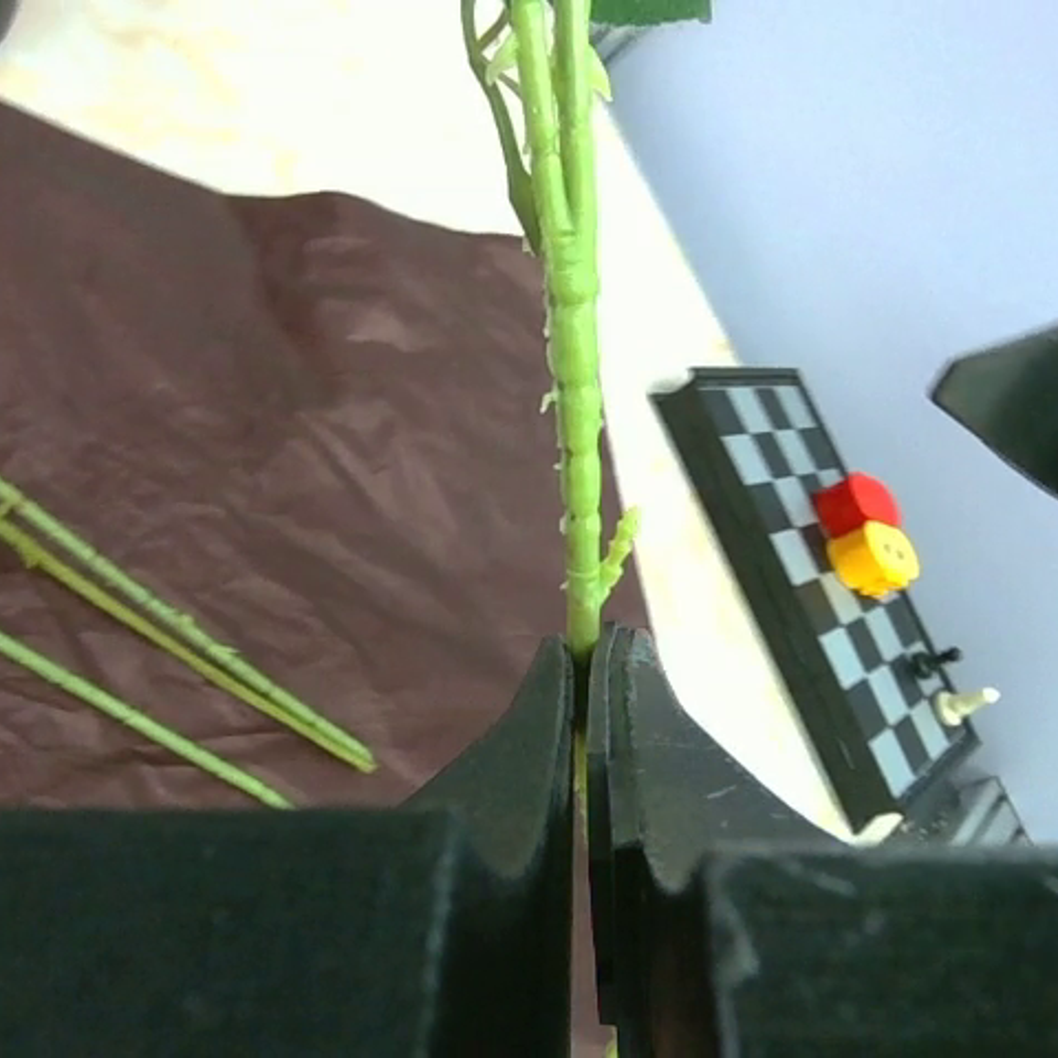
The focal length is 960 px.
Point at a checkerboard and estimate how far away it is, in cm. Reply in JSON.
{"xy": [847, 640], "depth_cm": 62.4}
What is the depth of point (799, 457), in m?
0.689
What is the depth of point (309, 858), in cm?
3.3
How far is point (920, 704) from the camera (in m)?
0.657
